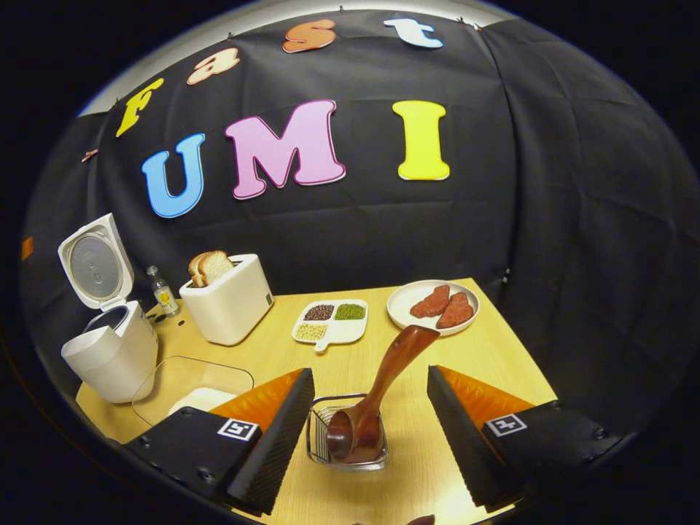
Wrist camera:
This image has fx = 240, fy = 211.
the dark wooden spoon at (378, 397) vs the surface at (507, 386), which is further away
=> the surface at (507, 386)
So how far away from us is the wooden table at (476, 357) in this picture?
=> ~30.5 cm
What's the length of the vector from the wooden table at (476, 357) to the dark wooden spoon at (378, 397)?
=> ~21.7 cm
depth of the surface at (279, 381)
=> ~11.8 cm
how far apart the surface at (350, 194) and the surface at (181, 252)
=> ~66.0 cm
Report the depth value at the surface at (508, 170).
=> ~57.8 cm
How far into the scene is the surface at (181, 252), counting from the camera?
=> ~71.1 cm
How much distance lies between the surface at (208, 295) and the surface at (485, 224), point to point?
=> ~78.7 cm
